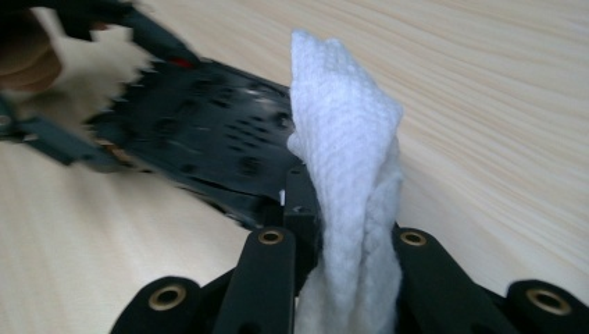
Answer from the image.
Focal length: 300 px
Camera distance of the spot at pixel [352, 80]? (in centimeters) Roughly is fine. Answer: Its depth is about 9 cm.
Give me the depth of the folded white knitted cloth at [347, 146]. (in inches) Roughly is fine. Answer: About 3 in.
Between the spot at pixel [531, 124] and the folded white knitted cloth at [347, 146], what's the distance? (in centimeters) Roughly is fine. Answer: Around 12 cm, point to point.
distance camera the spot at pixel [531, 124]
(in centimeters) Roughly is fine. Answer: I'd say 15 cm.
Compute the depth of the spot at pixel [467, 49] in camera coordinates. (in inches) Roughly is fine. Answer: Roughly 7 in from the viewpoint.
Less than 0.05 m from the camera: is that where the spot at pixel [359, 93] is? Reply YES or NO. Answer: NO
